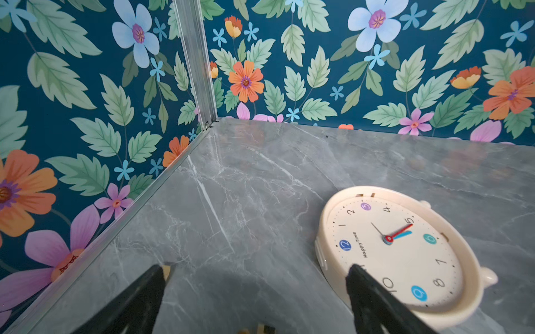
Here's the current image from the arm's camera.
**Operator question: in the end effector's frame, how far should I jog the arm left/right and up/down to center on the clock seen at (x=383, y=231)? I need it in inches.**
4.9 inches to the right, then 2.0 inches down.

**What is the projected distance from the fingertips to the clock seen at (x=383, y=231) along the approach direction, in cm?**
~7.8 centimetres.

